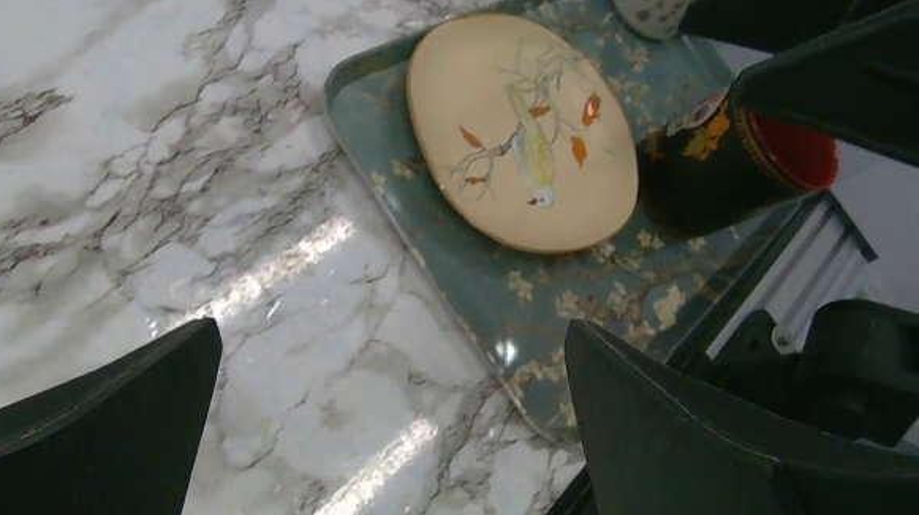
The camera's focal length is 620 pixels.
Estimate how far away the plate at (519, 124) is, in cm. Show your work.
Actual size ≈ 19.4 cm
Edges: (478, 15), (568, 249)
Size in the image = sqrt((568 - 478)^2 + (249 - 15)^2) = 251 px
Depth = focal length * actual size / size in the image = 620 * 19.4 / 251 = 47.9 cm
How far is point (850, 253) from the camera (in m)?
0.658
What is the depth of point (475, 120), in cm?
45.9
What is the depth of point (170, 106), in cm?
37.6
